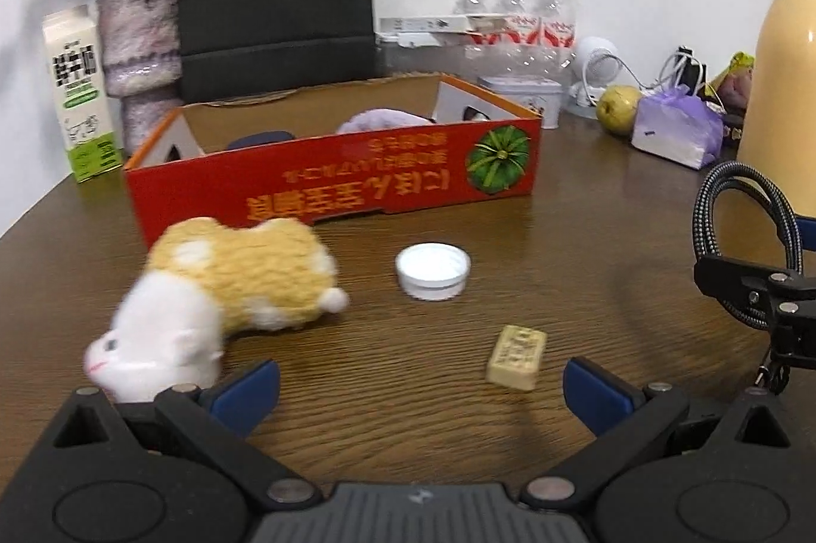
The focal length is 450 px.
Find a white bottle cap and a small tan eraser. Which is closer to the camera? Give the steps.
White bottle cap: pixel (432, 272), depth ≈ 25.0 cm
Small tan eraser: pixel (515, 361), depth ≈ 19.7 cm
Compare the depths: 19.7 < 25.0
Closer: small tan eraser
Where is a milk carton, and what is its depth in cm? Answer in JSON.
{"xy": [71, 38], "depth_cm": 37.2}
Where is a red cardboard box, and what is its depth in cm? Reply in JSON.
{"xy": [184, 172], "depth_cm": 26.9}
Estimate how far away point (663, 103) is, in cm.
45.7
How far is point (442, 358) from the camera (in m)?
0.21
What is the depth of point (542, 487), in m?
0.06
